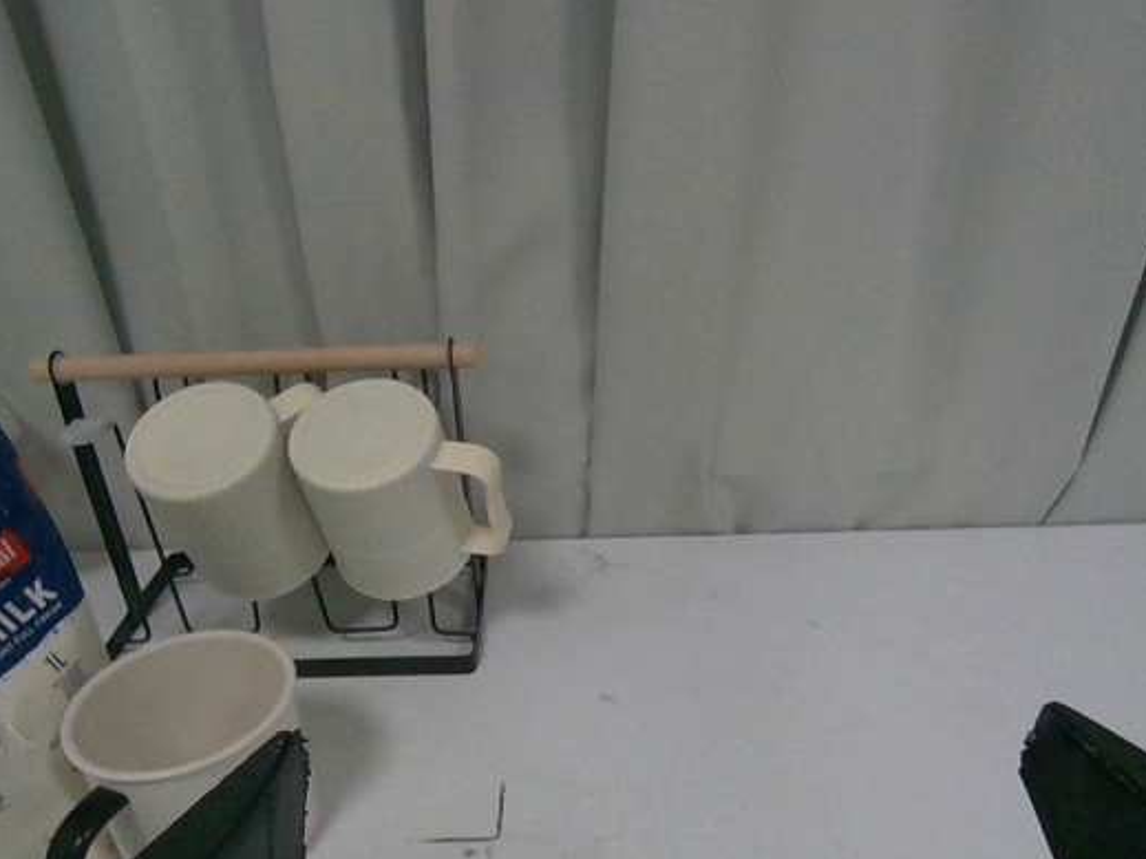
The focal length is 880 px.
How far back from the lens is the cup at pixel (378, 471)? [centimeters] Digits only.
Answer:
42
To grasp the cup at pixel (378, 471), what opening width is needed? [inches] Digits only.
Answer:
4
